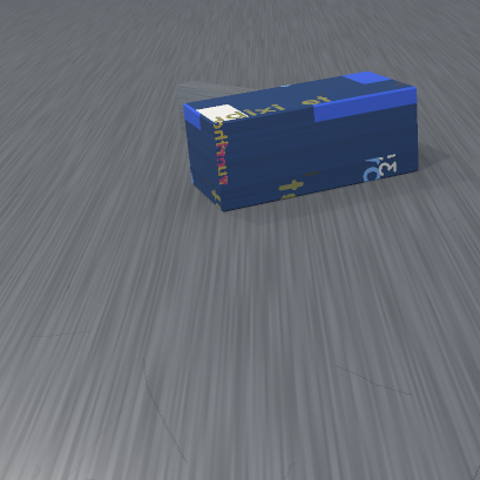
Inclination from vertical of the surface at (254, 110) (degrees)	88°
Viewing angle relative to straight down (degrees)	68°
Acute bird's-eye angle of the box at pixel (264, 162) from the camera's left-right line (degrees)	20°
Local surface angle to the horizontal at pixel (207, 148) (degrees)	90°
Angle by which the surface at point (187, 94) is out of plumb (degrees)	0°
